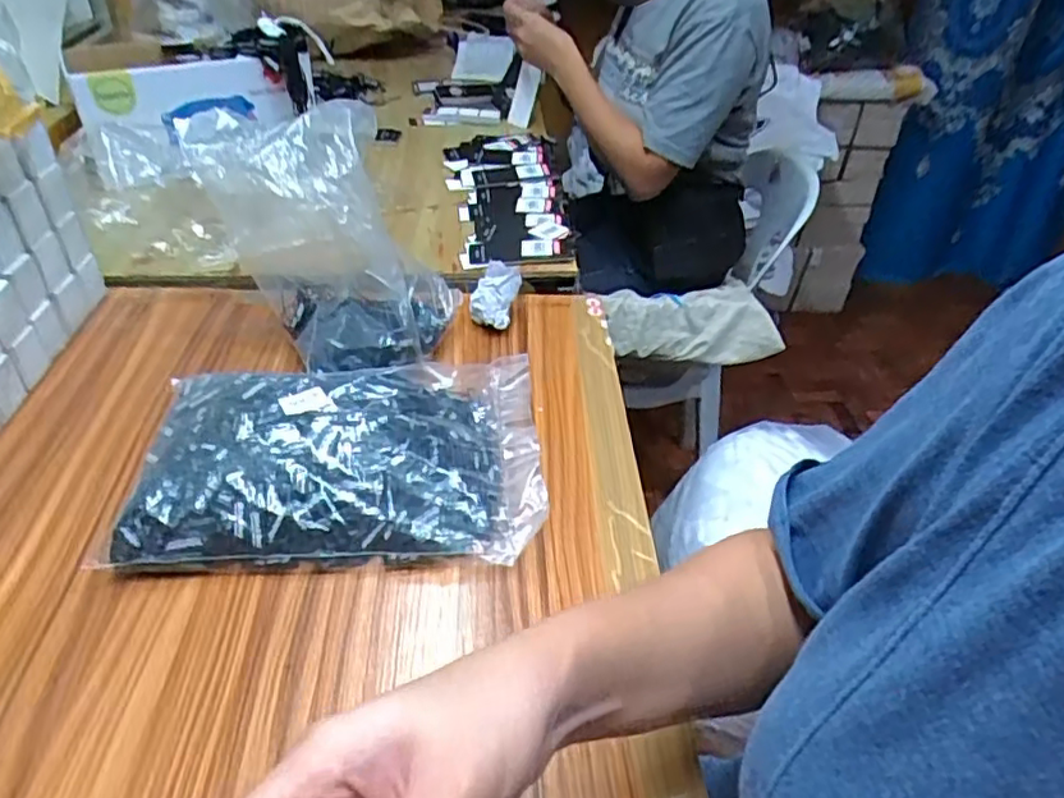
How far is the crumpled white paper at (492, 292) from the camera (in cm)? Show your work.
Opposite edges: (503, 262), (484, 327)
Actual span ≈ 6.5 cm
Span in the image = √((503 - 484)² + (327 - 262)²) = 68 px
Focal length ≈ 730 px
Depth = focal length × actual span / span in the image = 730 × 6.5 / 68 = 69.8 cm
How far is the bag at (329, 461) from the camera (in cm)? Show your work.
Opposite edges: (119, 514), (549, 505)
Actual span ≈ 31.1 cm
Span in the image = √((549 - 119)² + (514 - 505)²) = 430 px
Depth = focal length × actual span / span in the image = 730 × 31.1 / 430 = 52.8 cm
